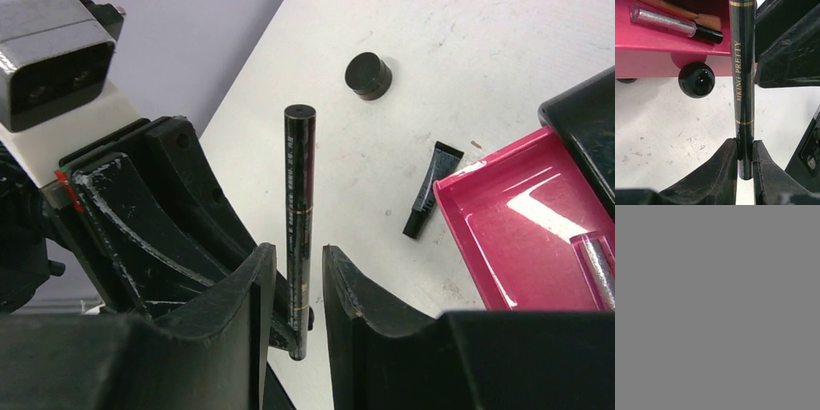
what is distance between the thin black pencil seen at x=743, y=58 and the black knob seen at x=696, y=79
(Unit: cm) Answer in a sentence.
The real-world distance between the thin black pencil seen at x=743, y=58 and the black knob seen at x=696, y=79 is approximately 10.9cm.
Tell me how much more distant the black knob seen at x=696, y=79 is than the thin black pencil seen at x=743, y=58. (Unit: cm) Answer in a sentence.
From the viewpoint, the black knob seen at x=696, y=79 is farther than the thin black pencil seen at x=743, y=58 by approximately 10.5cm.
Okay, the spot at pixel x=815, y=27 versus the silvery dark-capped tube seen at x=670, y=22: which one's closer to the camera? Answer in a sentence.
Between the spot at pixel x=815, y=27 and the silvery dark-capped tube seen at x=670, y=22, the one closer to the camera is the spot at pixel x=815, y=27.
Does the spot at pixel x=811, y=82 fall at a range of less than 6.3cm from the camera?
no
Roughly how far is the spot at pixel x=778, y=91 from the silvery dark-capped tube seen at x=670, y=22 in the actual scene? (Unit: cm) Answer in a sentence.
The spot at pixel x=778, y=91 and the silvery dark-capped tube seen at x=670, y=22 sit about 37.8cm from each other.
